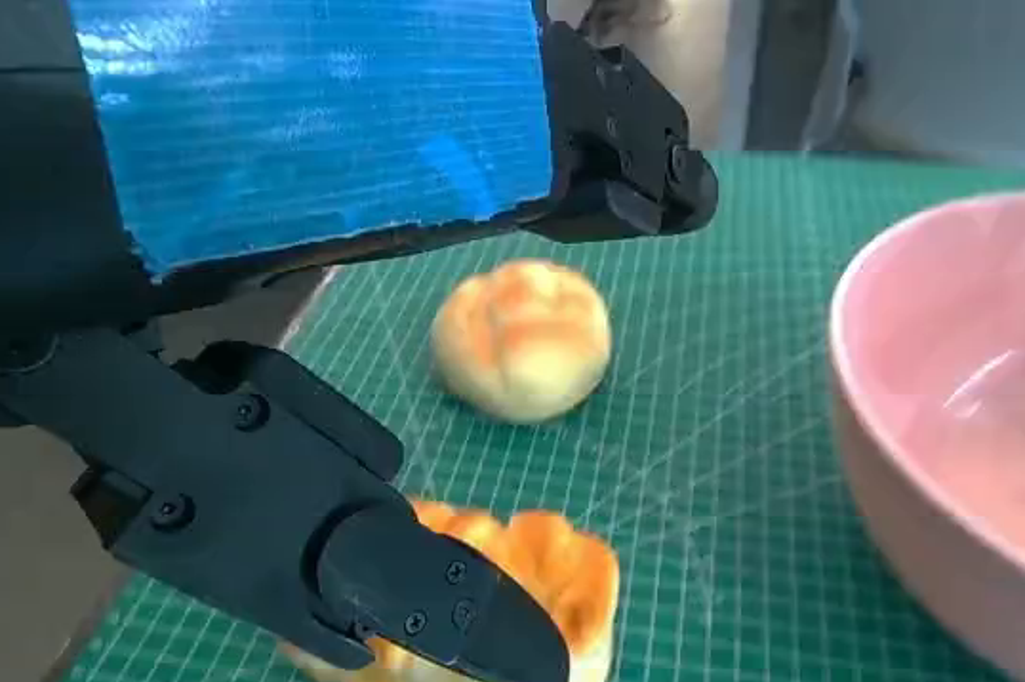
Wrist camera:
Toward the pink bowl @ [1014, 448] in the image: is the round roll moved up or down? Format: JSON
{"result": "down"}
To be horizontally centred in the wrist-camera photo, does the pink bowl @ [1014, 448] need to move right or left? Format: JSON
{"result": "left"}
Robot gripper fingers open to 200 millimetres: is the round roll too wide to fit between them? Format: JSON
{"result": false}
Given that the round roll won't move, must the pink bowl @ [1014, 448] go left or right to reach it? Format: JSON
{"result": "left"}
